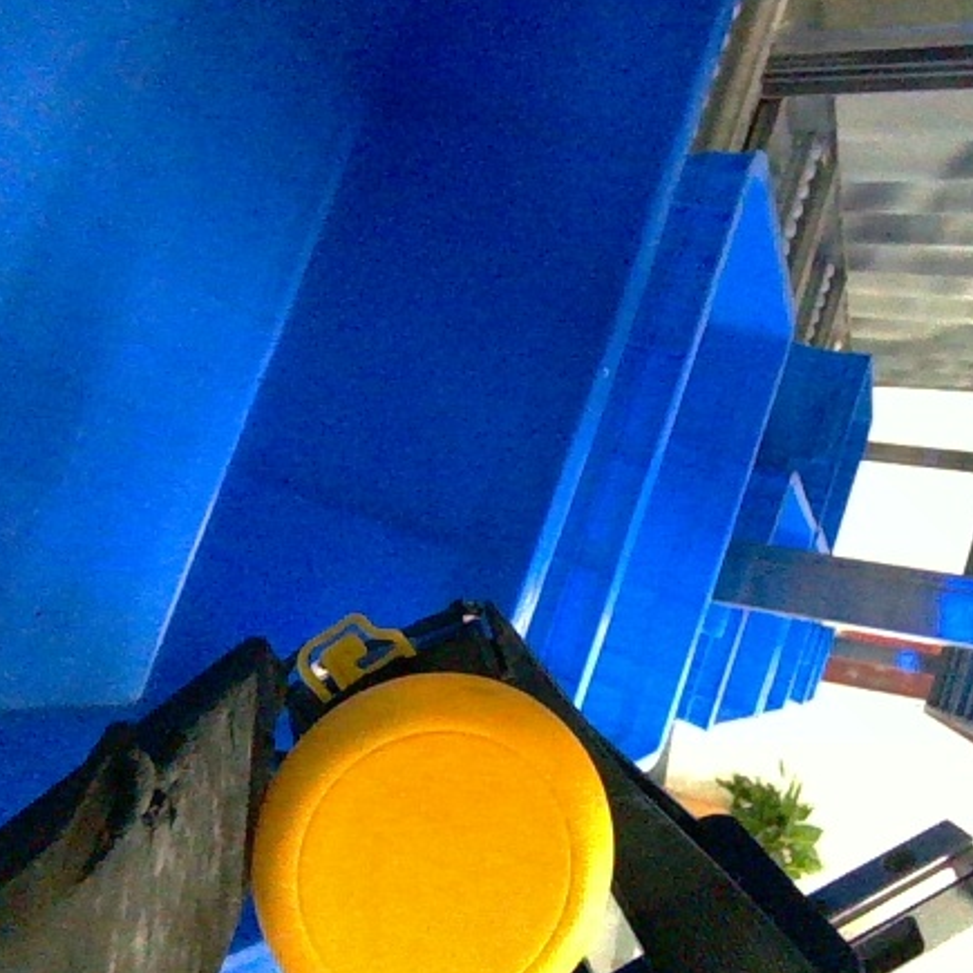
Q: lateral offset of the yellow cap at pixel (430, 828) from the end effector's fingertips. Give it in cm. About 2.2 cm left.
